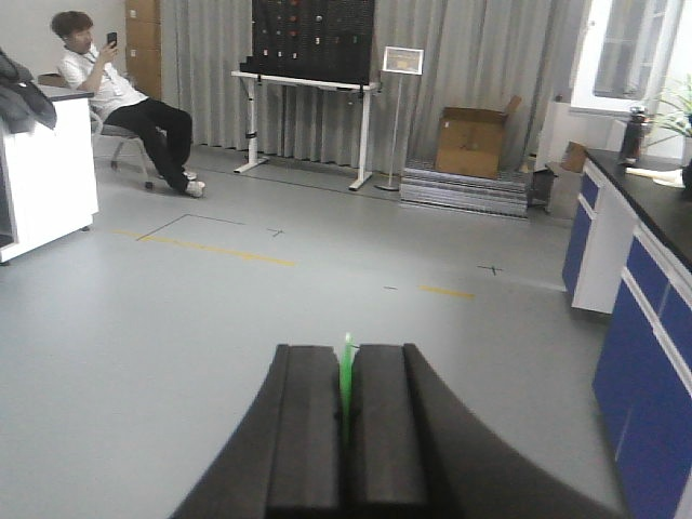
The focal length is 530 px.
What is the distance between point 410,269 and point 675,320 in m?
1.694

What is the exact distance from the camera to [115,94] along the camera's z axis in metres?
3.790

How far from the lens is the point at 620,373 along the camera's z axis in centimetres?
162.4

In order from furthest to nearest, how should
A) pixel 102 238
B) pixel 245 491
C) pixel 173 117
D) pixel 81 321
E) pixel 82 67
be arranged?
pixel 173 117, pixel 82 67, pixel 102 238, pixel 81 321, pixel 245 491

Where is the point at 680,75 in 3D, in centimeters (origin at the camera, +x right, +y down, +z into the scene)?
(152.9, -76.6, 244.5)

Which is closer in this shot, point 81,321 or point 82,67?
point 81,321

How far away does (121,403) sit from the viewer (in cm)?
169.0

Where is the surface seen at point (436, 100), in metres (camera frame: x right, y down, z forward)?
(0.815, -1.267, 4.733)

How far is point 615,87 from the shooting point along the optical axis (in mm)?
2549

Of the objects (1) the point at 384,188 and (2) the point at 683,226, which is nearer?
(2) the point at 683,226

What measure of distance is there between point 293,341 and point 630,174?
146.3 centimetres

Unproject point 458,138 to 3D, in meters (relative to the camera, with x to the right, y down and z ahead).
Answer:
(0.903, -0.821, 4.207)

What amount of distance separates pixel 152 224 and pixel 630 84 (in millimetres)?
2684

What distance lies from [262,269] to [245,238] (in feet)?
1.494

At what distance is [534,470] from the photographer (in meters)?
0.074

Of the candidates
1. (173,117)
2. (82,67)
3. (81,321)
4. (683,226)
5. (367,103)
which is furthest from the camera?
(367,103)

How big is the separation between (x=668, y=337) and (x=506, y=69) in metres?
3.642

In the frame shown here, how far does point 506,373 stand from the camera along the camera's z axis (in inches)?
79.68

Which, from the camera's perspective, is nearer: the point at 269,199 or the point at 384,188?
the point at 269,199

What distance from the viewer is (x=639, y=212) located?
1639 mm

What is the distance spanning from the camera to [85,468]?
4.709ft

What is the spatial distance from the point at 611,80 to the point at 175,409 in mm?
2363

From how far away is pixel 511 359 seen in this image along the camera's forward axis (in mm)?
2126
